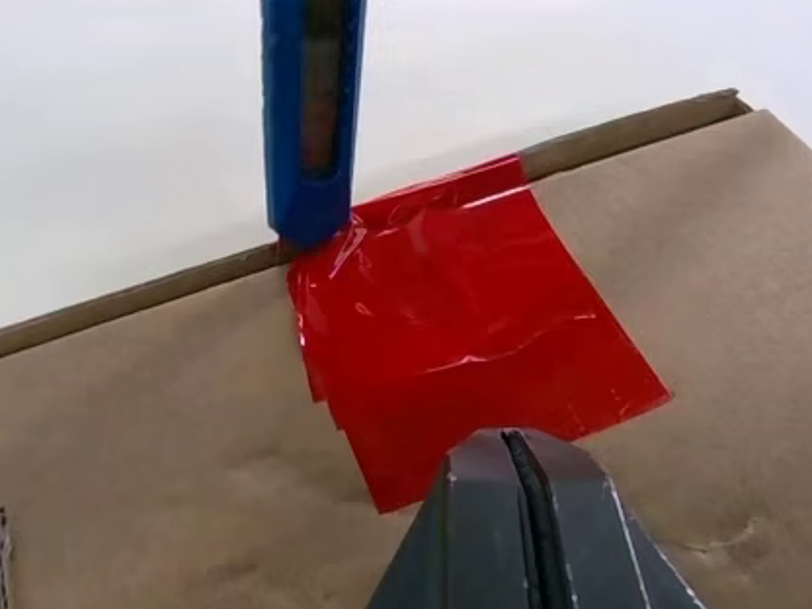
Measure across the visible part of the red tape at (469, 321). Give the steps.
Real size ≈ 4.9 cm
Endpoints: (310, 382), (586, 277)
Size in the image = sqrt((586 - 310)^2 + (382 - 277)^2) = 295 px
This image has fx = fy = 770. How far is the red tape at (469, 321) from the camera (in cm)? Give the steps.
Depth = focal length * real size / size in the image = 770 * 4.9 / 295 = 12.8 cm
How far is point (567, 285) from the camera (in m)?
0.128
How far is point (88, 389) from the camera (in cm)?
11.9
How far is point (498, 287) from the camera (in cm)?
12.7
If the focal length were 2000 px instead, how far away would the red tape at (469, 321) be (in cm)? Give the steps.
Depth = focal length * real size / size in the image = 2000 * 4.9 / 295 = 33.2 cm
